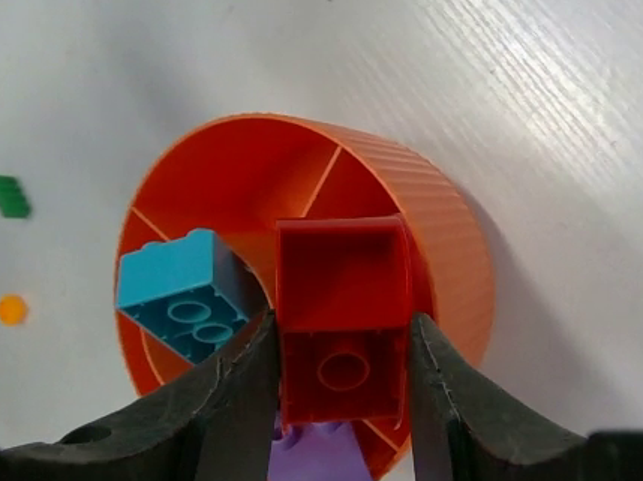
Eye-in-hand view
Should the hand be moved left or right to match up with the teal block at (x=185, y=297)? Left.
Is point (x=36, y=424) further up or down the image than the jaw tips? Down.
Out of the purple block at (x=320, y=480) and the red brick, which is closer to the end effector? The red brick.
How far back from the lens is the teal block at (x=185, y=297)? 172 mm.
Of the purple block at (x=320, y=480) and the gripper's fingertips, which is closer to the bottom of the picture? The purple block at (x=320, y=480).
